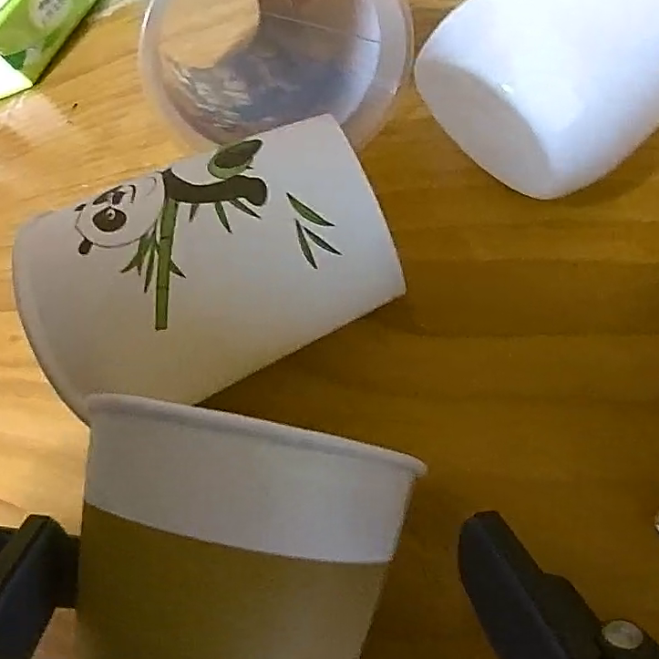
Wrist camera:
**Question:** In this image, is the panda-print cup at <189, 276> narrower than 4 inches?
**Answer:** yes

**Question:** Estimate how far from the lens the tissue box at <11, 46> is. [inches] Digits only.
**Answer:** 13.8

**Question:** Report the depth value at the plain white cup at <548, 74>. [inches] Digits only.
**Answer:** 4.2

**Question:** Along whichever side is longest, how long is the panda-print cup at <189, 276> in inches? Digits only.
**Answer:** 3.2

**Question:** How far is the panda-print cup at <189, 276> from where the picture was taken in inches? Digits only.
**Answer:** 4.6

